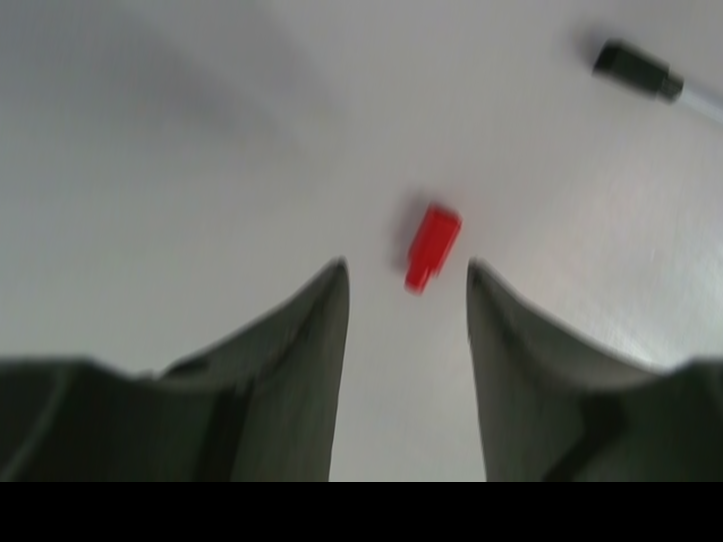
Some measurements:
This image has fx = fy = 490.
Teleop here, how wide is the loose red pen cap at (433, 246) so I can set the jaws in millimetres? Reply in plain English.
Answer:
The loose red pen cap at (433, 246): about 15 millimetres.
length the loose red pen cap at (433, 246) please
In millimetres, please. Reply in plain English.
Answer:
Probably 36 millimetres.
